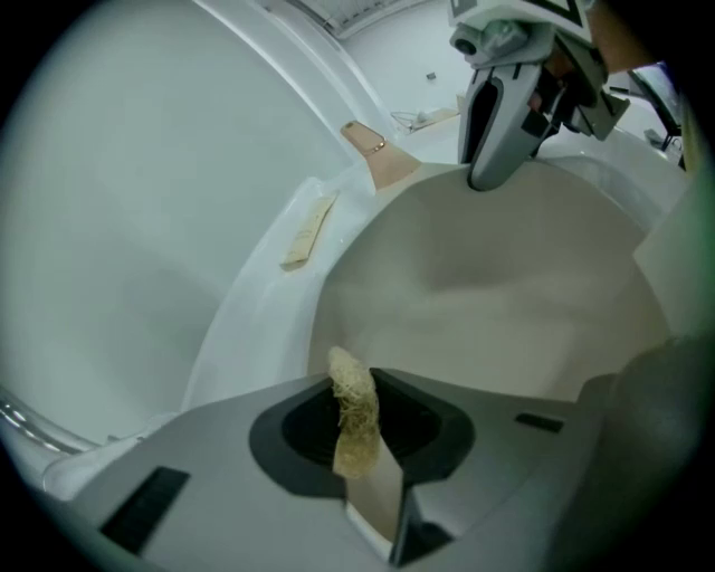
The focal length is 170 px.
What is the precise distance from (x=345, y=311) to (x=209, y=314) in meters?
0.264

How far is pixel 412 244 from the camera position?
0.156m

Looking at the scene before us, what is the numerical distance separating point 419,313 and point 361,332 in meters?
0.065

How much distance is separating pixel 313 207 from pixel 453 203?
0.251 meters

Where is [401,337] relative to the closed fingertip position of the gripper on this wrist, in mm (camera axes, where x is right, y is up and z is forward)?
(39, -1, 59)

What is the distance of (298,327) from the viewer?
142mm

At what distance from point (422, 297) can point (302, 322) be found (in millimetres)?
124

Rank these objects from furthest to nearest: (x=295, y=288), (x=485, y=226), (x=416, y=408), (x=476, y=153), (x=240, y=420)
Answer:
1. (x=295, y=288)
2. (x=485, y=226)
3. (x=476, y=153)
4. (x=416, y=408)
5. (x=240, y=420)

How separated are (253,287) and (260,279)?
0.015 m

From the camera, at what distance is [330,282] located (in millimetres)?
152

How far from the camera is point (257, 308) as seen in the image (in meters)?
0.189

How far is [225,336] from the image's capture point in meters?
0.155

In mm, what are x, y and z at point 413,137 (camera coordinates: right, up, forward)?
(101, 262, 234)

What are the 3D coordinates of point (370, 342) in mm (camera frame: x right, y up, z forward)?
(14, -57, 163)

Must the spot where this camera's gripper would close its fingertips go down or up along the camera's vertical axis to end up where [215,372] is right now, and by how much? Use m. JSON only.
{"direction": "down", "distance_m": 0.036}

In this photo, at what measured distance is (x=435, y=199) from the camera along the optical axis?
0.444ft

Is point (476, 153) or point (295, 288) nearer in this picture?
point (476, 153)

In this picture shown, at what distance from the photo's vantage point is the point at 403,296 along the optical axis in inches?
6.67

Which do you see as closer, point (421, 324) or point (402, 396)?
point (402, 396)

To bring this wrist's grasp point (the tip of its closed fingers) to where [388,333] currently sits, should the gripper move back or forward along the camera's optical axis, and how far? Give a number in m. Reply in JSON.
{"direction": "forward", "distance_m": 0.058}

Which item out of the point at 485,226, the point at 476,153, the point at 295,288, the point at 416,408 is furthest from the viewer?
the point at 295,288

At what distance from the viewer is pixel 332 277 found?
0.498 ft

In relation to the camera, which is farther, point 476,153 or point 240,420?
point 476,153

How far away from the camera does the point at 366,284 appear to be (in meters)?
0.160

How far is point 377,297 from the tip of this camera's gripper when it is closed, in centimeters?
6.9

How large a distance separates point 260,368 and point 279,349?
2.9 centimetres

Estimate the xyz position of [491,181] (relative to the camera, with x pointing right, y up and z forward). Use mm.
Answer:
(108, 84, 102)
